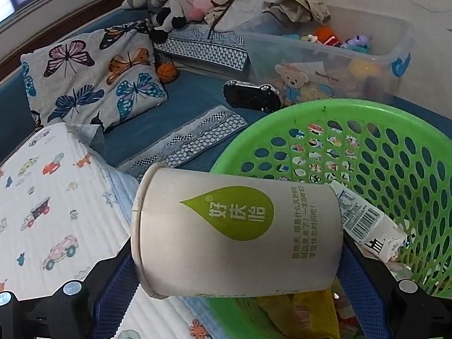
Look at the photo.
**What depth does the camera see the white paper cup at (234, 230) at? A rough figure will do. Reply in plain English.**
Looks like 0.10 metres.

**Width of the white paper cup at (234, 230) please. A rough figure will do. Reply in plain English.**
About 0.05 metres across.

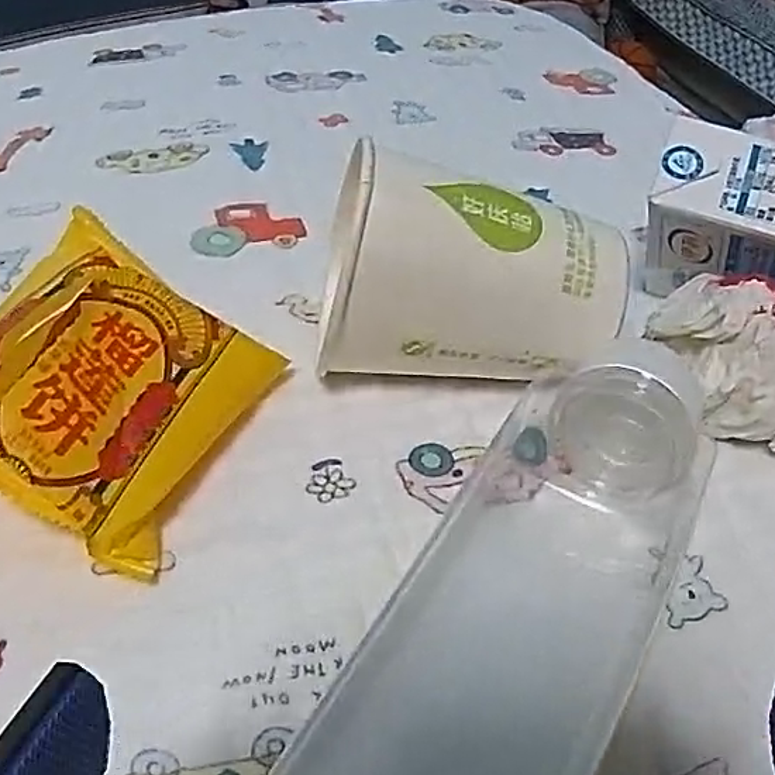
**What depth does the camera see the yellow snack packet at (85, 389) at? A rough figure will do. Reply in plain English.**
Looks like 0.21 metres.

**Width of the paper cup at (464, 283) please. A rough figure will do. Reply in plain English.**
About 0.06 metres across.

